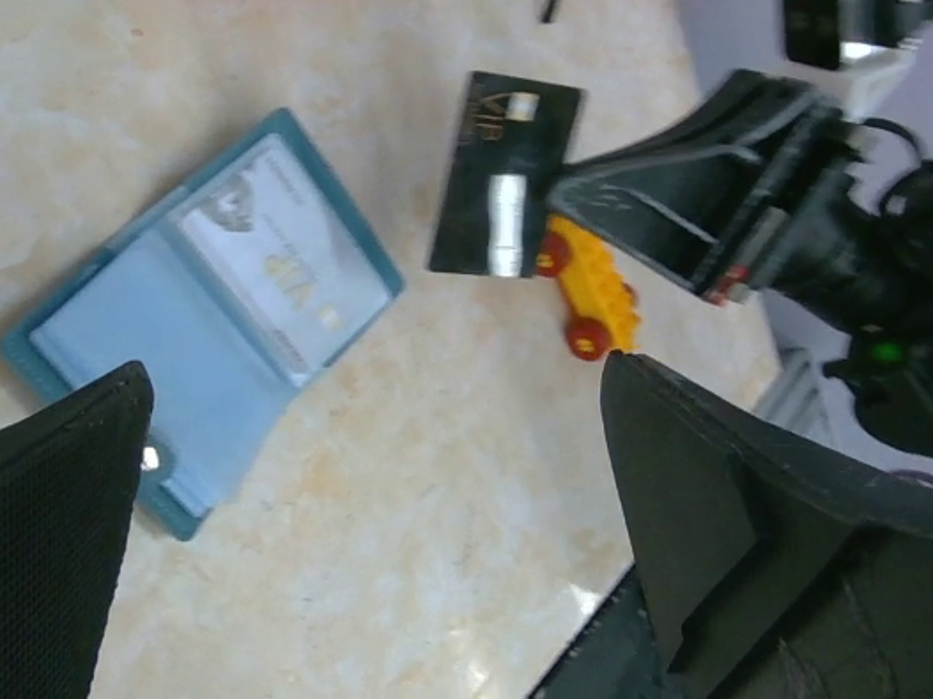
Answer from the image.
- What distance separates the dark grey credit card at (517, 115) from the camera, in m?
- 0.307 m
